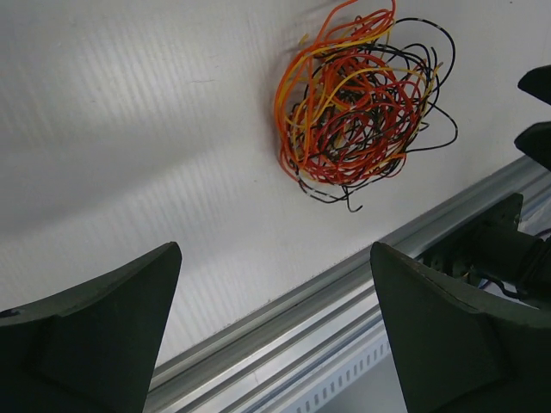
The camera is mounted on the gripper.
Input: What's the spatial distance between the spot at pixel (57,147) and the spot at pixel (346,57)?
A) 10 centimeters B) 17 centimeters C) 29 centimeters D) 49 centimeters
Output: B
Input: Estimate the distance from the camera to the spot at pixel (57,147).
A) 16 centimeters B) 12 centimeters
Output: A
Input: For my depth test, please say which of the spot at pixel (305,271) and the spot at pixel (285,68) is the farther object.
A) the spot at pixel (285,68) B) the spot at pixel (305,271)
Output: B
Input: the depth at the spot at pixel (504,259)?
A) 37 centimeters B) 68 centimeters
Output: A
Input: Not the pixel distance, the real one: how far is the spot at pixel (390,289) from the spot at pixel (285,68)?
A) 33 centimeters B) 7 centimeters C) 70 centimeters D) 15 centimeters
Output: D
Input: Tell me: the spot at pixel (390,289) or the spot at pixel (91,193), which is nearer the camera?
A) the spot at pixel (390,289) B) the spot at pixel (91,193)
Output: A
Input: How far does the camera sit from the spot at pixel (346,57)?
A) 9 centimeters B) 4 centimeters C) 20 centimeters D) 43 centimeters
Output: C
